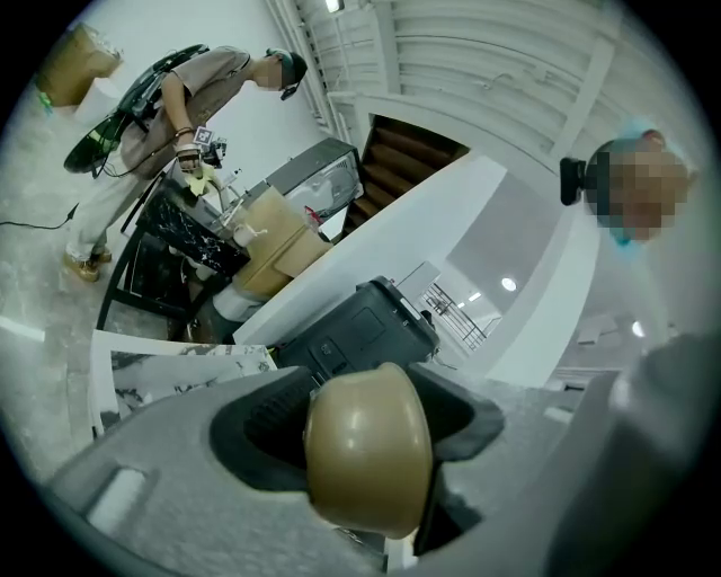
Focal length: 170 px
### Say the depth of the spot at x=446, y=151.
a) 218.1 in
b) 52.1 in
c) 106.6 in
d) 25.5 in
b

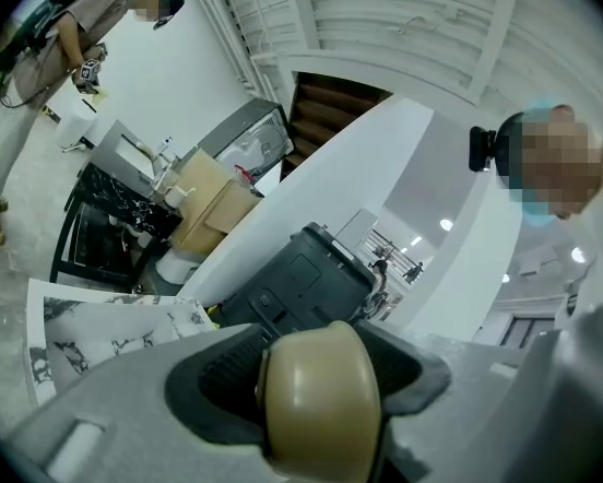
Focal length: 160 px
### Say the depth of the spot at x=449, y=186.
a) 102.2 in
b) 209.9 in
a

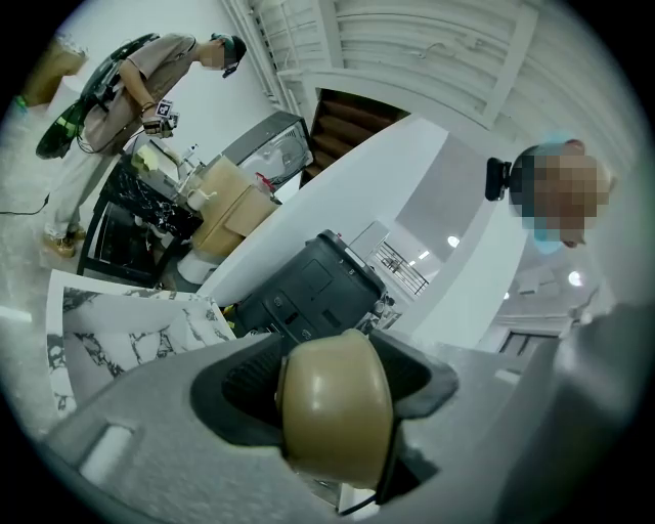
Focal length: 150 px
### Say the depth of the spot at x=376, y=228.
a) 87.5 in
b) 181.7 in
a

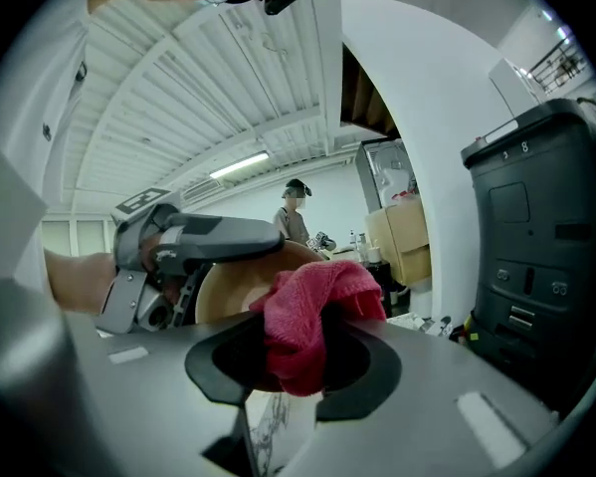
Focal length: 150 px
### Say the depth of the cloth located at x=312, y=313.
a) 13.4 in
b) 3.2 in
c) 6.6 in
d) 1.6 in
b

